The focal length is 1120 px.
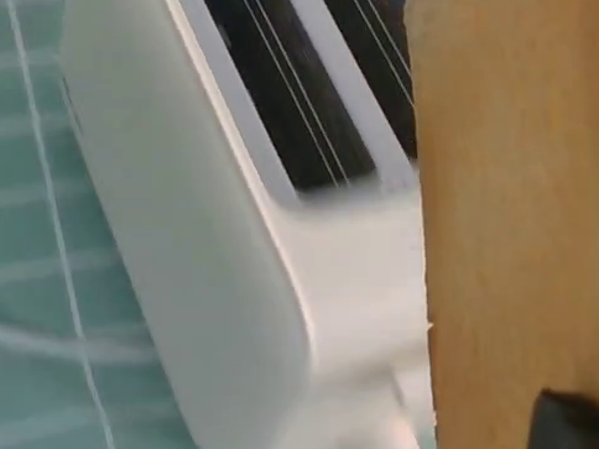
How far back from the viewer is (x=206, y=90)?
0.356 metres

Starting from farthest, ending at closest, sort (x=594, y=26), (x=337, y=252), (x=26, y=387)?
(x=26, y=387) > (x=337, y=252) > (x=594, y=26)

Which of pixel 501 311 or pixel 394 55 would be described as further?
pixel 394 55

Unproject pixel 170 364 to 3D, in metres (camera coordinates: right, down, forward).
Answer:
(-0.052, 0.056, 0.445)

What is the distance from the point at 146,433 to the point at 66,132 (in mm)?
147

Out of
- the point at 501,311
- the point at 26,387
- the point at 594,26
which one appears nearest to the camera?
the point at 594,26

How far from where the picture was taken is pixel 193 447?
1.509ft

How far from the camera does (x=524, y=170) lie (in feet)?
0.409

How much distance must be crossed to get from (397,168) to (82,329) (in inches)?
6.80

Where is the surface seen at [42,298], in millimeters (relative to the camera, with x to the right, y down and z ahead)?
(-109, 32, 468)

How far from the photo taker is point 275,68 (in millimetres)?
388

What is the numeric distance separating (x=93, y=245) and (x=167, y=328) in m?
0.073

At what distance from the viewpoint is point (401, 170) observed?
36.3 cm

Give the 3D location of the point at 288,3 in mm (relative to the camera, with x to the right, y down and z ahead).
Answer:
(-4, -77, 388)

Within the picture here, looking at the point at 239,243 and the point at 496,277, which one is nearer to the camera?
the point at 496,277

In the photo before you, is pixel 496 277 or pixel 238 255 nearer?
pixel 496 277

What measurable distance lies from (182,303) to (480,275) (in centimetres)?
27.6

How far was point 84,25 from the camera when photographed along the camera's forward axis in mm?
434

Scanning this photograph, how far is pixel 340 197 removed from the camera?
1.167ft

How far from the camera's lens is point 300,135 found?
37.8 cm

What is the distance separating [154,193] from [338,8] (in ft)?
0.314

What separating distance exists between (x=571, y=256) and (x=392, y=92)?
28.1cm

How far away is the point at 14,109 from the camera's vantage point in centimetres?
50.6
